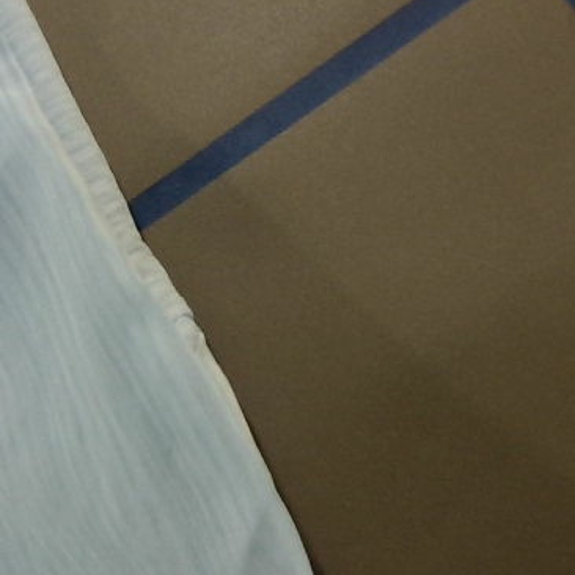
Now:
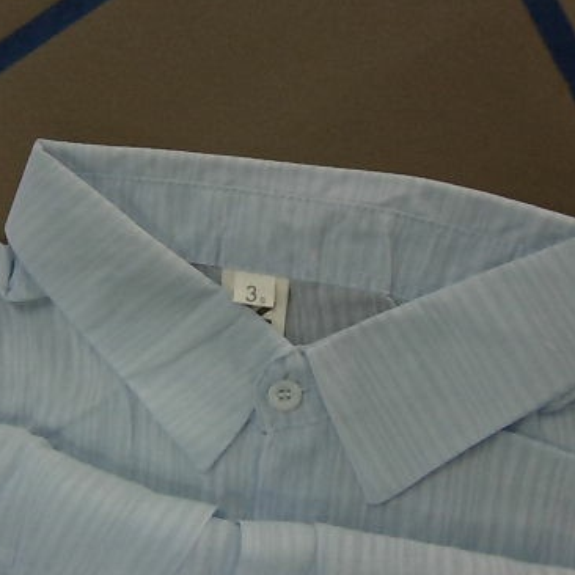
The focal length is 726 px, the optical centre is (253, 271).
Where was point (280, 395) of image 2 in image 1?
out of view
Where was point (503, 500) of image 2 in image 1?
out of view
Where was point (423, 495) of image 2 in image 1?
out of view
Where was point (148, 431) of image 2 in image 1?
out of view
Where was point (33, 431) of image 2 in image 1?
out of view
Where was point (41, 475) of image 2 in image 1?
out of view
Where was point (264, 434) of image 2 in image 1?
out of view
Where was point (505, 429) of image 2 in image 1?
out of view
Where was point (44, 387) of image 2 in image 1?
out of view
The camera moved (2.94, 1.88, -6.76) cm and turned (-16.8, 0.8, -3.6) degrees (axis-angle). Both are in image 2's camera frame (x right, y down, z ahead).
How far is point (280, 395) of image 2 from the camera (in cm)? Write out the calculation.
In image 1: out of view, so can't triangulate
Depth by eye ~ 25.6 cm
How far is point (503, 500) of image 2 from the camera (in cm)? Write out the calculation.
In image 1: out of view, so can't triangulate
Depth by eye ~ 24.6 cm
